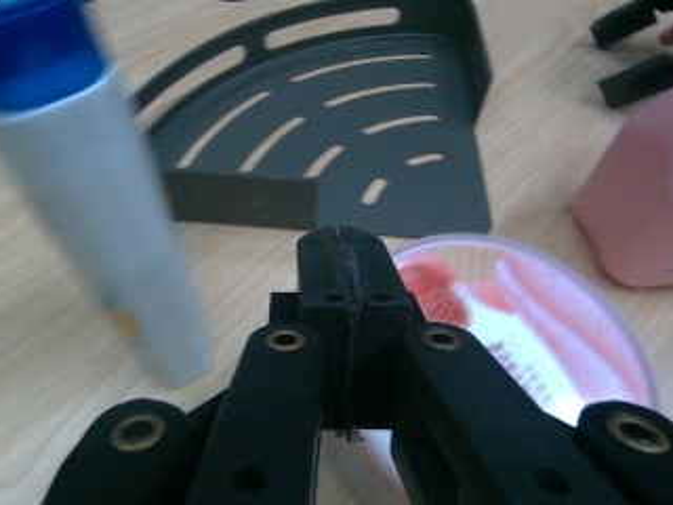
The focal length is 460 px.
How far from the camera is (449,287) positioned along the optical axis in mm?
166

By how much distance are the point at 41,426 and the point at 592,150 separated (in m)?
0.356

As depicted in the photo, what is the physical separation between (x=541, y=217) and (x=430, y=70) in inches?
6.14

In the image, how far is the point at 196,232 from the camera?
0.844 ft

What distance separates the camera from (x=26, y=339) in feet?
0.692

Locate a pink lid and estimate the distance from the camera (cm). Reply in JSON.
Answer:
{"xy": [531, 316], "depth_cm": 15.9}

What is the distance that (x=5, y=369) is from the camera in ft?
0.660

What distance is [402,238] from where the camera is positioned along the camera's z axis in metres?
0.262

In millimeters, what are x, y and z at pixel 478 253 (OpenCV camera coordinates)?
(52, 0, 174)

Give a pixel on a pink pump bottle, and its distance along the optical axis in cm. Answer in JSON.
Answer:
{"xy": [669, 179], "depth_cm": 20.4}

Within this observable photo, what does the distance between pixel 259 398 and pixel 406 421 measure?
0.029 m

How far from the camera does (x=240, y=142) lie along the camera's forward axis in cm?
30.5

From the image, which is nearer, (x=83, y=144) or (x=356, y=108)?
(x=83, y=144)

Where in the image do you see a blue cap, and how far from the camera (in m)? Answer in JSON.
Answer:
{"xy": [19, 55], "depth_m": 0.083}

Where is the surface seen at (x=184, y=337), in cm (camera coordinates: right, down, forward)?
(-6.0, 3.4, 17.5)

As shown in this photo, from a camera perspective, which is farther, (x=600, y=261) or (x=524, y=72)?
(x=524, y=72)

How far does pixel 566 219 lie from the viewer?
27.9cm

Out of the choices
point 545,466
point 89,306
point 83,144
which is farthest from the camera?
point 89,306

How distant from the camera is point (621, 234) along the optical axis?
0.774ft

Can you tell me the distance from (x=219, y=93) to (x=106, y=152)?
0.814ft

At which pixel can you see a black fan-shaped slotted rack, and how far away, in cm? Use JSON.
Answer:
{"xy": [343, 135], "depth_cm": 31.4}
